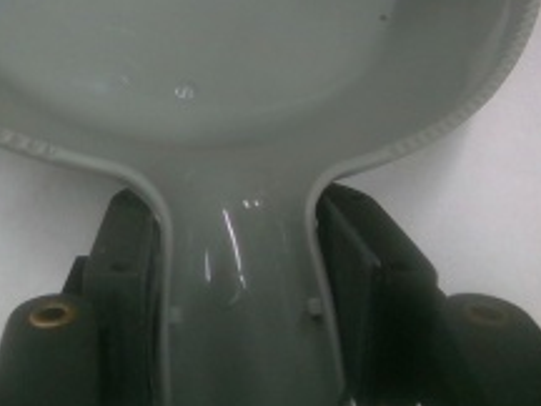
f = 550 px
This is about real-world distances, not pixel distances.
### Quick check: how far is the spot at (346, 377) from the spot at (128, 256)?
37 millimetres

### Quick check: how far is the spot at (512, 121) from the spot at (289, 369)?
113 millimetres

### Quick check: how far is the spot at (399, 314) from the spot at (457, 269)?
72 millimetres

